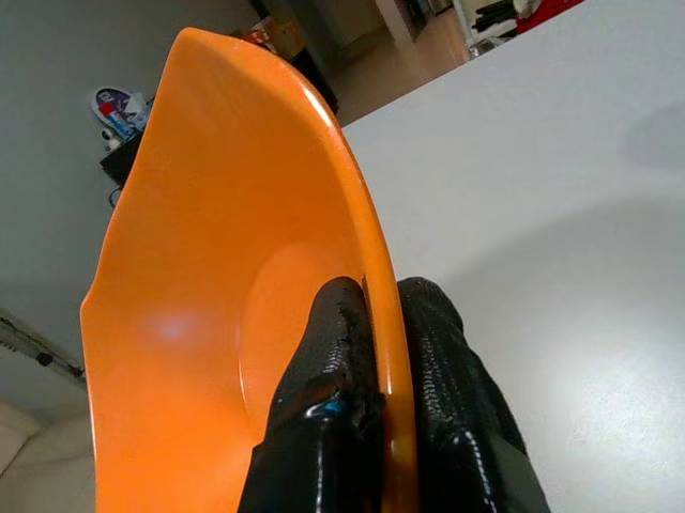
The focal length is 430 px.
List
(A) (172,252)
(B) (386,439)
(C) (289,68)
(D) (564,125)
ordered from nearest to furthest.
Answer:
(B) (386,439) < (C) (289,68) < (A) (172,252) < (D) (564,125)

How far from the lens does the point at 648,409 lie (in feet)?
0.64

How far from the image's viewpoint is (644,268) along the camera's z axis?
246 millimetres

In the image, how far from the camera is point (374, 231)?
0.07 metres

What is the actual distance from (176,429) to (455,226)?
0.26 meters

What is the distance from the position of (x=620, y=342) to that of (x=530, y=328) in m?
0.05

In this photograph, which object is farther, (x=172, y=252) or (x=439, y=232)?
(x=439, y=232)

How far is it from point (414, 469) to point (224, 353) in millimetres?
144

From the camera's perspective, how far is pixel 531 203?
1.100 feet

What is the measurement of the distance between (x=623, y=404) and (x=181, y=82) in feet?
0.75

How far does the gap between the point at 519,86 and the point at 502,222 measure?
0.23 meters

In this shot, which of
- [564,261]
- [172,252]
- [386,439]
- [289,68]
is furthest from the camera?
[564,261]

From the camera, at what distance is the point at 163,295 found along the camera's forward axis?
19.2cm

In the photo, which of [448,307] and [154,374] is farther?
[154,374]

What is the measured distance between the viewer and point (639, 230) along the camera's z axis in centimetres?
26.5

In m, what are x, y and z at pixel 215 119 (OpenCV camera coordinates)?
(-0.039, -0.040, 0.130)

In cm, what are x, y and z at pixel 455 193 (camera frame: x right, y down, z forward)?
(10.2, -5.4, 40.2)

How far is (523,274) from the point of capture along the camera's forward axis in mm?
289

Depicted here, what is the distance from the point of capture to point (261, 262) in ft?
0.55

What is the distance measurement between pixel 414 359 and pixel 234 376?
5.43 inches

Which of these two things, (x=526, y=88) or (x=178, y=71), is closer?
(x=178, y=71)

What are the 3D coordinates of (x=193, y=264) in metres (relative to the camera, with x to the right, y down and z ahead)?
(-0.064, 0.005, 0.183)

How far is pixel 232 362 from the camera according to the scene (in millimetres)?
188
